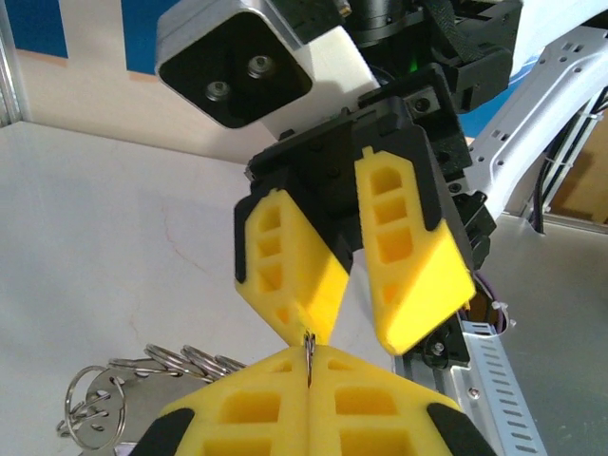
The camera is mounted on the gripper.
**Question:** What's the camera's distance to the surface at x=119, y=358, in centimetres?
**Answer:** roughly 33.2 centimetres

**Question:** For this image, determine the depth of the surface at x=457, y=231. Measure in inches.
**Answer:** roughly 4.7 inches

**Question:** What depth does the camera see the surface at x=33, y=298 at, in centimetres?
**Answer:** roughly 37.3 centimetres

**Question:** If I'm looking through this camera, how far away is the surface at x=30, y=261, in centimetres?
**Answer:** roughly 41.5 centimetres

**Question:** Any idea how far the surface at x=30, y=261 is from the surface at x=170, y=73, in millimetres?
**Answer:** roughly 407 millimetres

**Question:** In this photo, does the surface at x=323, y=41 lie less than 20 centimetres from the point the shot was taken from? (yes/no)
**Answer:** yes

